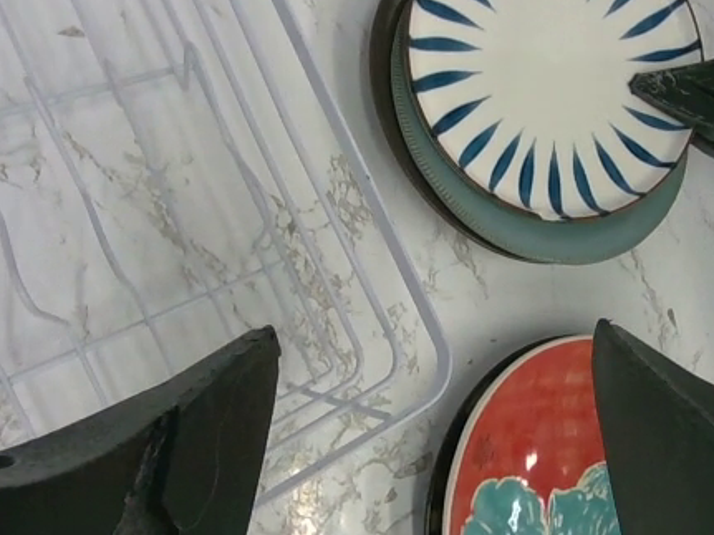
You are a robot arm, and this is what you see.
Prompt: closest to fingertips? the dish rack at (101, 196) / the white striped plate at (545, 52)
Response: The dish rack

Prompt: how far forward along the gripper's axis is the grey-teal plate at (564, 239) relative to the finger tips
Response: 190 mm

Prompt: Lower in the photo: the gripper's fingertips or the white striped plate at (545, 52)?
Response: The gripper's fingertips

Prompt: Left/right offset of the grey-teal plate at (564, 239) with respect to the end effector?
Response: 80 mm right

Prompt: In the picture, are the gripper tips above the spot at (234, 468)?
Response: Yes

